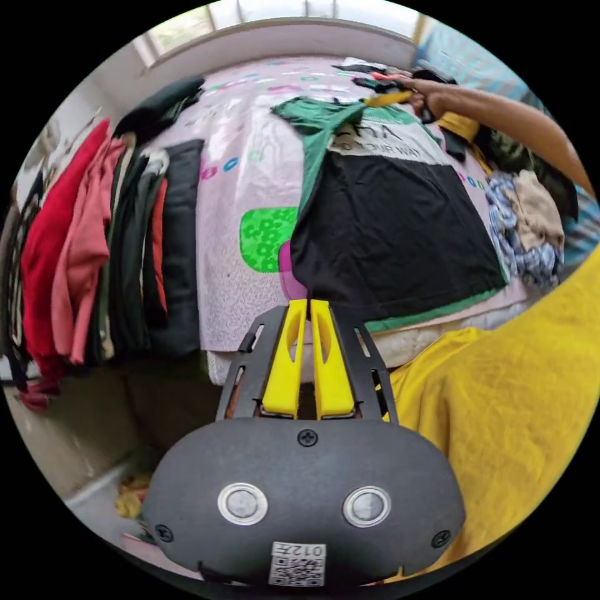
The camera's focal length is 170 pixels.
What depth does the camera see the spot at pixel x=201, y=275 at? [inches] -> 11.6 in.
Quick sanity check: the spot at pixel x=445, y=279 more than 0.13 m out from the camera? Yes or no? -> yes
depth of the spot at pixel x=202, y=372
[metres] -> Maybe 0.284 m.
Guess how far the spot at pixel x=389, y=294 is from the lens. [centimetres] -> Approximately 27.6 cm.
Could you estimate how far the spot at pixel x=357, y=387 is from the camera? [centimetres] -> Looks like 6.7 cm.
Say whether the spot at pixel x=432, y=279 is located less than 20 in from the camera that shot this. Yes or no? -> yes
